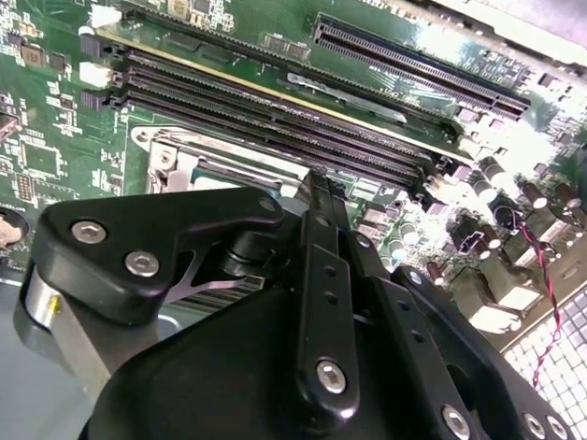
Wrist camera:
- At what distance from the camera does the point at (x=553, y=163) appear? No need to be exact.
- It's 0.17 m away.
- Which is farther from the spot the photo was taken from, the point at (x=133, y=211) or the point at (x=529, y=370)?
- The point at (x=529, y=370) is farther.
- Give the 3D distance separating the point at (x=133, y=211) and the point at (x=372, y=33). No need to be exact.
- Around 0.11 m.
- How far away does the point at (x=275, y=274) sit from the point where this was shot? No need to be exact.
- I'd say 0.11 m.
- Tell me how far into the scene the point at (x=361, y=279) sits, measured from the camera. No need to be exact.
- I'd say 0.10 m.
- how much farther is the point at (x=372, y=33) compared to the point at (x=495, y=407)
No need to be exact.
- 0.06 m farther.
